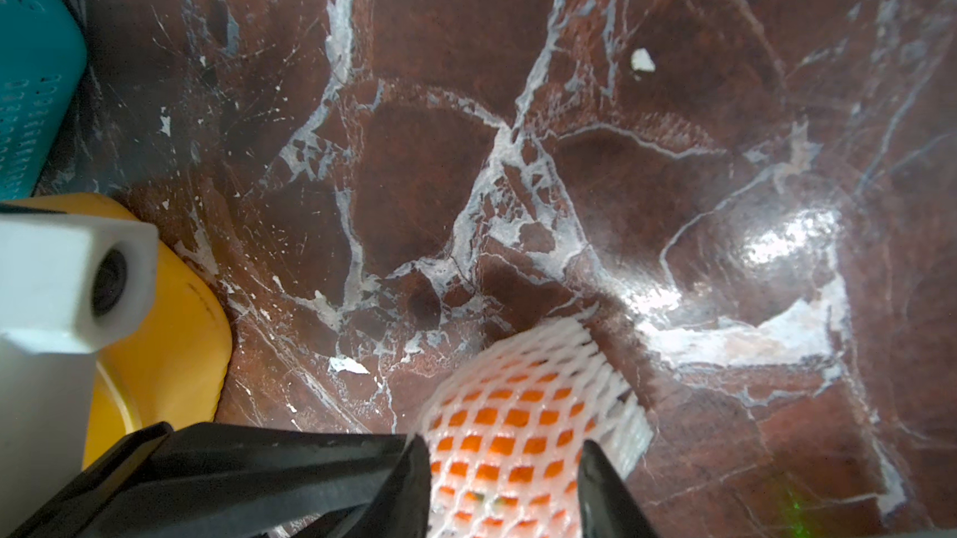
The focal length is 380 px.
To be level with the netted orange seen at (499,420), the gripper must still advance 2.5 cm.
